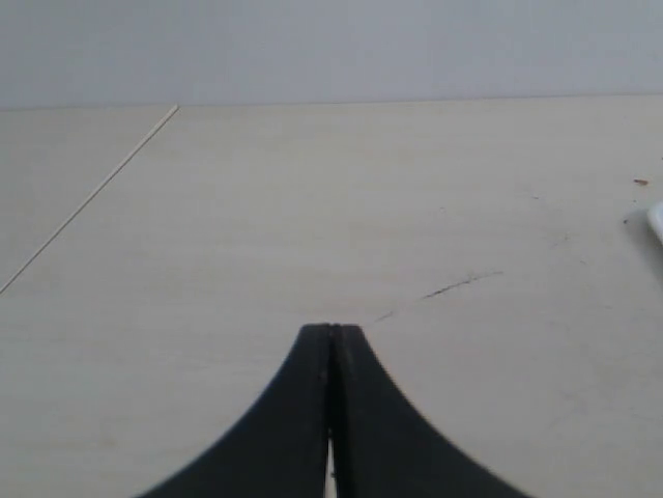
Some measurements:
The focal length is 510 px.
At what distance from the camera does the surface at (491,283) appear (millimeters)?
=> 379 millimeters.
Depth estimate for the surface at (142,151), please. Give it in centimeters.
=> 62.4 centimeters.
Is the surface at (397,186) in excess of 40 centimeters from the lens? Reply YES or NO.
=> YES.
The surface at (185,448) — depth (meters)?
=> 0.295 meters.
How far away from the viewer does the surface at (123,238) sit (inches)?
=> 18.6 inches.
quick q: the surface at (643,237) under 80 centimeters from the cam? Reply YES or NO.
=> YES.
